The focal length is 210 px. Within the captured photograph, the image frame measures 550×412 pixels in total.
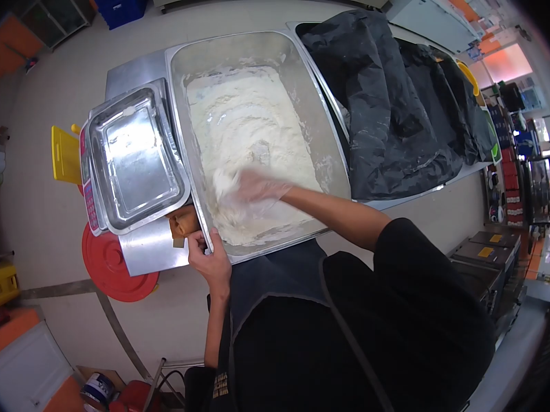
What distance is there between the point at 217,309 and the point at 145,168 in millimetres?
322

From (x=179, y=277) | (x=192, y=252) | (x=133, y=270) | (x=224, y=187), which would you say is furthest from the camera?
(x=179, y=277)

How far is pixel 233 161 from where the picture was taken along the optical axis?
526mm

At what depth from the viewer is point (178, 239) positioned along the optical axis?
1.627ft

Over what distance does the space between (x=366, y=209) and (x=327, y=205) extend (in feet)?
0.225

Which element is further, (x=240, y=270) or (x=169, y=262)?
(x=169, y=262)

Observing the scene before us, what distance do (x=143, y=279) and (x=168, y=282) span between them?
1.339 ft

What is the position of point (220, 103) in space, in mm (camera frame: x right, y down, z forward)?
(-146, -284, 521)

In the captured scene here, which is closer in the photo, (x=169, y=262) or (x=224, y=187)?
(x=224, y=187)

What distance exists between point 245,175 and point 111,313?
1.686 m

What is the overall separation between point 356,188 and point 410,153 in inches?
10.82

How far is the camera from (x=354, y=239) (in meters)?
0.348

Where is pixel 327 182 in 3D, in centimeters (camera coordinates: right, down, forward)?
(13.0, -5.9, 51.6)

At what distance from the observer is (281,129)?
549 millimetres

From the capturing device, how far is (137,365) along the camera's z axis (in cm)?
115.5

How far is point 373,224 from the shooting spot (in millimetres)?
330

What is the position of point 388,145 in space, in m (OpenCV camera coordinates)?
(0.316, -0.170, 0.516)

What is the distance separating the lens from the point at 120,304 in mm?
1138

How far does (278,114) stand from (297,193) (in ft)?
0.962

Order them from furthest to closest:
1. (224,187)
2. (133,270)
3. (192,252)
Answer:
(133,270) → (224,187) → (192,252)

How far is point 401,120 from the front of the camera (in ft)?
1.642

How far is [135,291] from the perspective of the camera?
0.822 metres

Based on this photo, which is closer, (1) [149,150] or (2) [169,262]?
(1) [149,150]
